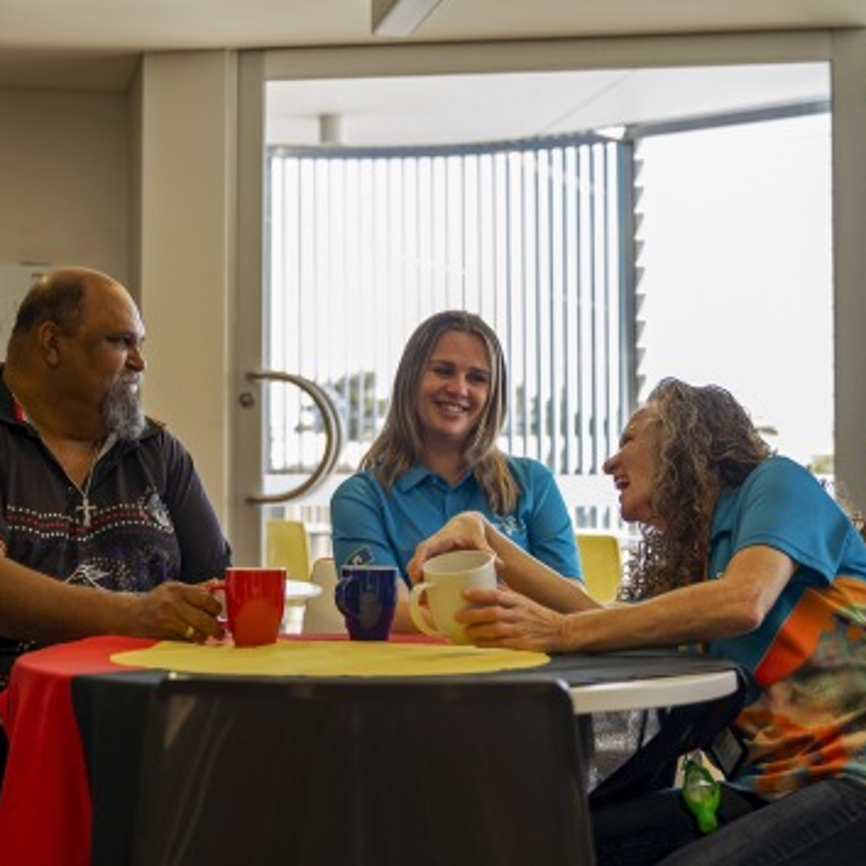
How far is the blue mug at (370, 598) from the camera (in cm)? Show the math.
Edges: (366, 565), (366, 641)
True span ≈ 10.2 cm
Apparent span = 641 - 565 = 76 px
Focal length ≈ 1680 px
Depth = focal length * true span / apparent span = 1680 * 10.2 / 76 = 225.5 cm
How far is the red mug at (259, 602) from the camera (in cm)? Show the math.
Edges: (255, 567), (255, 647)
True span ≈ 10.2 cm
Apparent span = 647 - 567 = 80 px
Depth = focal length * true span / apparent span = 1680 * 10.2 / 80 = 214.2 cm
